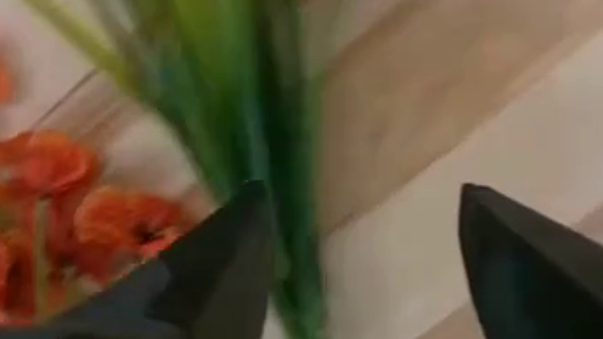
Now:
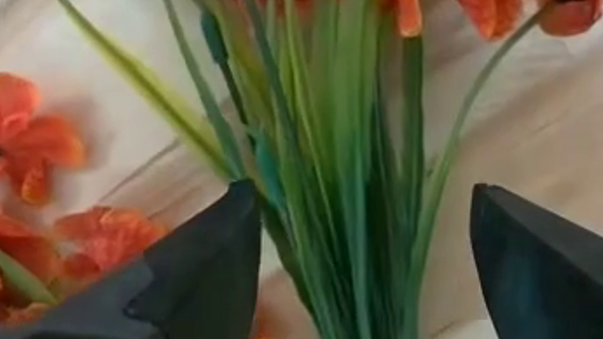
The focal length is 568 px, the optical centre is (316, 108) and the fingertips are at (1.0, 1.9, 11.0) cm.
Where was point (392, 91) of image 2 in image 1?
[275, 10]
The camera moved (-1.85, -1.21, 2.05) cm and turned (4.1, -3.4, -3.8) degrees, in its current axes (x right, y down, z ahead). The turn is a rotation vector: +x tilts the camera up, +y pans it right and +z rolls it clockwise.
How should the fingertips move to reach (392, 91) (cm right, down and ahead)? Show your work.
Same point in image 1: (275, 10)
Lens distortion: small
Corrected for the turn = (275, 10) rotated by (-4.1, 3.4, 3.8) degrees = (314, 50)
Parallax in x = 314 - 392 = -78 px
Pixels from centre = 314 - 316 = -2 px
Depth = (focal length × move right - pixels from centre × move ahead) / parallax = (568 × (-1.85) - (-2) × 2.05) / (-78) = (-1050.8 - (-4.1)) / (-78) = -1046.7 / (-78) = 13.4 cm
Right of the camera = (x - centre x) × depth / focal length = (392 - 316) × 13.4 / 568 = 1.8 cm
Down from the camera = (y - centre y) × depth / focal length = (91 - 108) × 13.4 / 568 = -0.4 cm
Offset = (right, down, depth) - fingertips = (1.8, -0.4, 13.4) - (1.0, 1.9, 11.0) = (0.8, -2.3, 2.4) cm
Would the fingertips close on that exact spot? no
